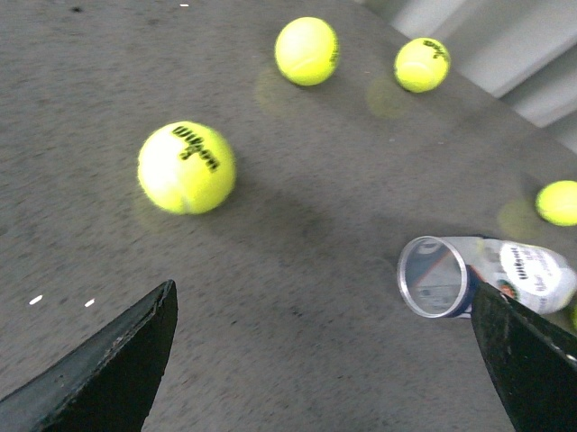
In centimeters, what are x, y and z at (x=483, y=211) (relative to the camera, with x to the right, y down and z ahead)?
(26.5, -1.4, 48.5)

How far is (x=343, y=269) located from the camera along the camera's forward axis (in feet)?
1.113

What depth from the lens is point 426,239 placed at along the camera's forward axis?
373 mm

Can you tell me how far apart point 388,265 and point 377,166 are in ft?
0.393

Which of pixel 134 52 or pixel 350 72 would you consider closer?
pixel 134 52

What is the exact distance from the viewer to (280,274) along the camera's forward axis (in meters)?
0.308

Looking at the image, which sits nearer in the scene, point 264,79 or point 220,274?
point 220,274

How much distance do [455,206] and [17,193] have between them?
1.486 ft

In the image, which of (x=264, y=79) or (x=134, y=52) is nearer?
(x=134, y=52)

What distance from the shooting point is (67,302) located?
232 mm

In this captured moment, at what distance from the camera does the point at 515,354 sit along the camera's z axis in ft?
0.274

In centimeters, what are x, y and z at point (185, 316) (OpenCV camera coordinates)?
(-7.5, 6.9, 26.2)

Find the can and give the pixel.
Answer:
[488, 277]

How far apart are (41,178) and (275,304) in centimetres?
19.6

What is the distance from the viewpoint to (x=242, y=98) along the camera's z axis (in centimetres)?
35.9

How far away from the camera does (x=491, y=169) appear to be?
536 millimetres

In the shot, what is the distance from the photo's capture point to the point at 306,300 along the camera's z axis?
1.021 feet

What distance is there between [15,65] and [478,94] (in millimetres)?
635
